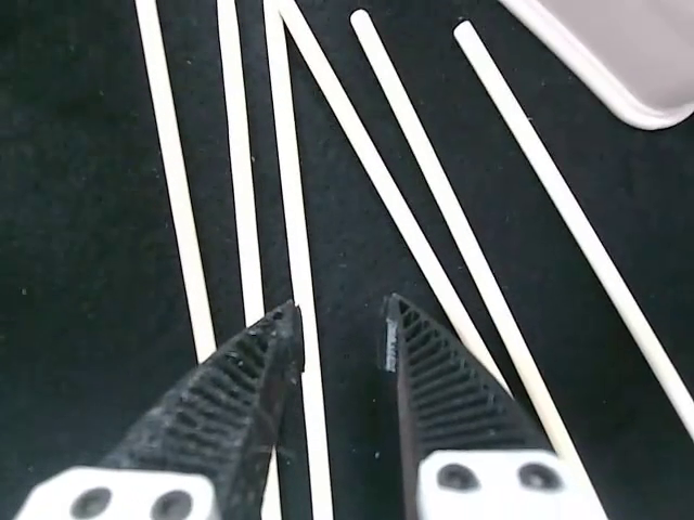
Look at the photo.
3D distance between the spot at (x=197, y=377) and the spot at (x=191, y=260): 57 mm.
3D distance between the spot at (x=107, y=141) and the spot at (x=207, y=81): 35 mm.
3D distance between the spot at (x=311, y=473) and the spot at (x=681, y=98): 156 mm.
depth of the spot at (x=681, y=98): 143 mm.
